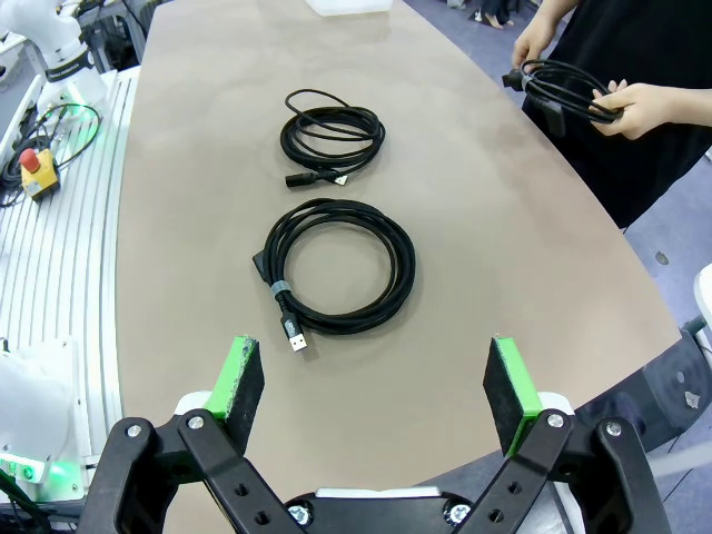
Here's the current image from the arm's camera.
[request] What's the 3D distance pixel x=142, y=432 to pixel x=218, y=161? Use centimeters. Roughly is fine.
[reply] 46 centimeters
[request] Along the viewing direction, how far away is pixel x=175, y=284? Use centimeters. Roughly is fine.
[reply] 39 centimeters
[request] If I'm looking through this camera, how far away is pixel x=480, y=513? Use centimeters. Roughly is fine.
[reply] 6 centimeters
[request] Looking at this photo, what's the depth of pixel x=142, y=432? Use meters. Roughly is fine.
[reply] 0.08 meters
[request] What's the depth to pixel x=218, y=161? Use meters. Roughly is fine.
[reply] 0.48 meters
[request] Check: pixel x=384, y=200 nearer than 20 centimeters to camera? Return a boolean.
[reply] False
